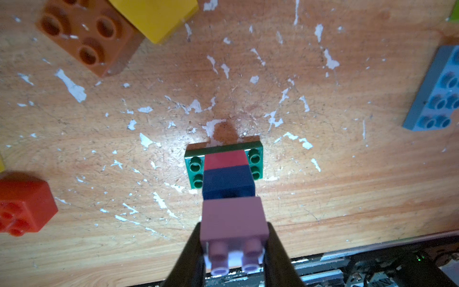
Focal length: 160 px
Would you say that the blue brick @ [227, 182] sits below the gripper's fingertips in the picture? No.
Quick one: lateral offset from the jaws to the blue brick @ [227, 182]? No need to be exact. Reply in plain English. Around 3 millimeters to the left.
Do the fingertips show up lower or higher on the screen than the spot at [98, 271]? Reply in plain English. In the image, the fingertips appear higher than the spot at [98, 271].
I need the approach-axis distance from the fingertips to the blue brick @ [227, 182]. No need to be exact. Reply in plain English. About 16 millimeters, forward only.
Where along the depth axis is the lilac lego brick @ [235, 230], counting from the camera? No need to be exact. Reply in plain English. Around 75 millimeters.
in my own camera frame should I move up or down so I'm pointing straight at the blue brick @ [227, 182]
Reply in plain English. The gripper should go up.
